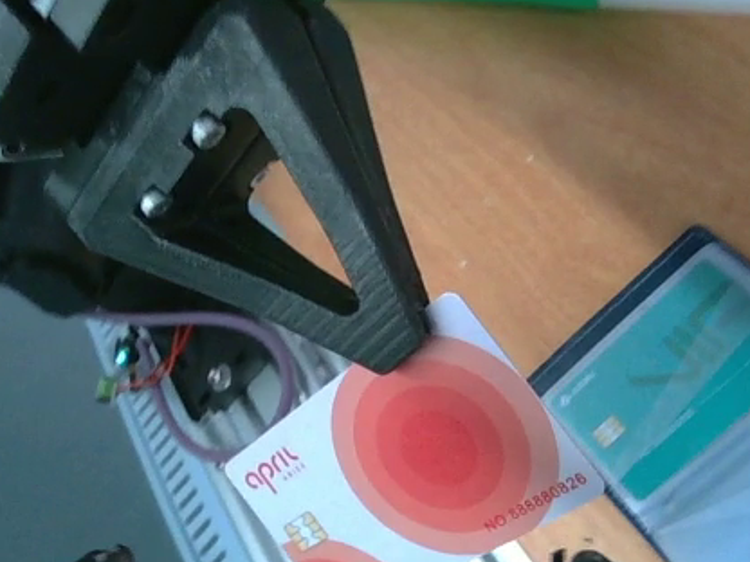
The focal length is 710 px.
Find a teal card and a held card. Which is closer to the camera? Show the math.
Teal card: pixel (687, 380), depth ≈ 27.2 cm
Held card: pixel (415, 467), depth ≈ 16.3 cm
Compare the depths: 16.3 < 27.2
Closer to the camera: held card
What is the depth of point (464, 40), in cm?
39.2
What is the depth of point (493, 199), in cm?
35.5
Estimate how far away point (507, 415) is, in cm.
15.0
